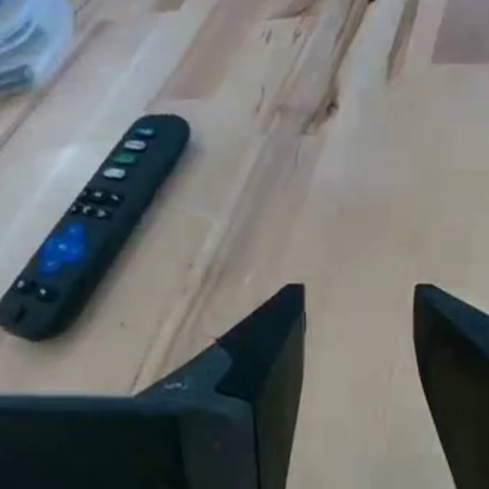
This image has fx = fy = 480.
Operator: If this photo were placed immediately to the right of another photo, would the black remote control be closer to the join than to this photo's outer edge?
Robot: yes
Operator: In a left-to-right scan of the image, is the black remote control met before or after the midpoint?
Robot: before
